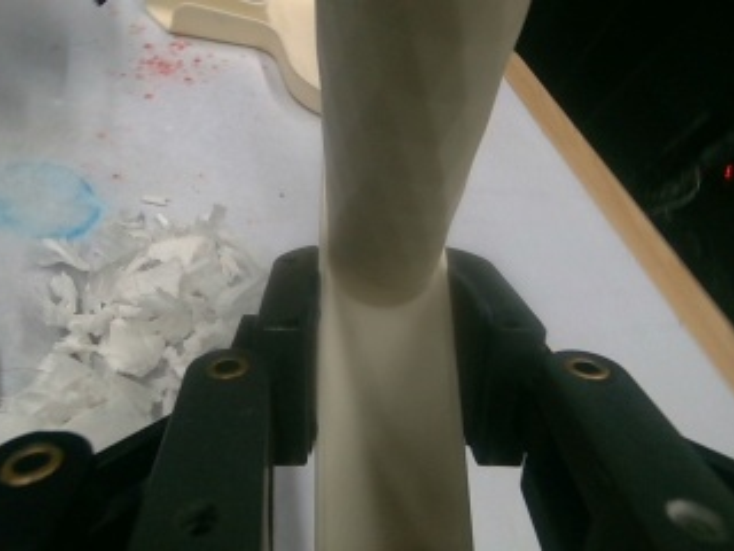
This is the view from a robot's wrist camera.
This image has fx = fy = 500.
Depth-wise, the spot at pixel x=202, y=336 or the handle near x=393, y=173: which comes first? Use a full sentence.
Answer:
Of the handle near x=393, y=173 and the spot at pixel x=202, y=336, the one nearer the lens is the handle near x=393, y=173.
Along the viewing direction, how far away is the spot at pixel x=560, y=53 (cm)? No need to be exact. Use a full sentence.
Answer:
The spot at pixel x=560, y=53 sits 129 cm from the camera.
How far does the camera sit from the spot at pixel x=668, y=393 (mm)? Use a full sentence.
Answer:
The spot at pixel x=668, y=393 lies at roughly 307 mm from the camera.
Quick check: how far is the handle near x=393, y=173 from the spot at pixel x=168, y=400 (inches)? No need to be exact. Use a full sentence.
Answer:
The real-world distance between the handle near x=393, y=173 and the spot at pixel x=168, y=400 is approximately 6 in.
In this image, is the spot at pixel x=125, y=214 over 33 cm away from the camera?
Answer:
No.
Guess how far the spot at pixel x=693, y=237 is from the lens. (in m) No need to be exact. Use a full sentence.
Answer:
In this image, the depth of the spot at pixel x=693, y=237 is roughly 1.64 m.
